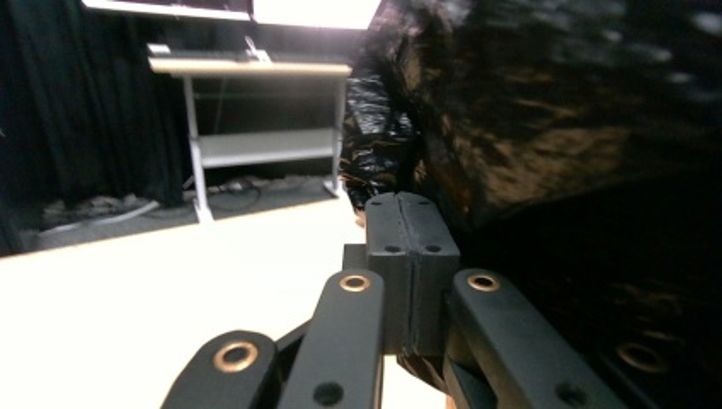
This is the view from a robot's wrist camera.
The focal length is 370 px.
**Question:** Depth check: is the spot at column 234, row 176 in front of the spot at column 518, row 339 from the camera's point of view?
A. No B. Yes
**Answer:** A. No

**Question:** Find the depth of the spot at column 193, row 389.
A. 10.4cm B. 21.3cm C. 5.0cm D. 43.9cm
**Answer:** C. 5.0cm

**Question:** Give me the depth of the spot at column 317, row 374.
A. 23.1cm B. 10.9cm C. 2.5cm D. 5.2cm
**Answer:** D. 5.2cm

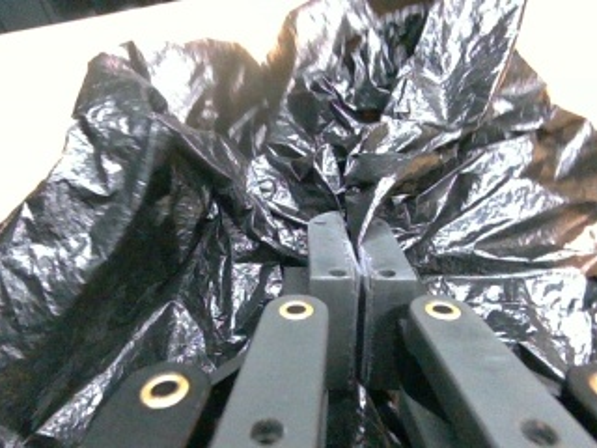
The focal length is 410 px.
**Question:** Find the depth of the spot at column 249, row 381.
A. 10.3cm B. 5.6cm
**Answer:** B. 5.6cm

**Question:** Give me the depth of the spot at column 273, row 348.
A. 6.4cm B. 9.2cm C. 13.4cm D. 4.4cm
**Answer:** A. 6.4cm

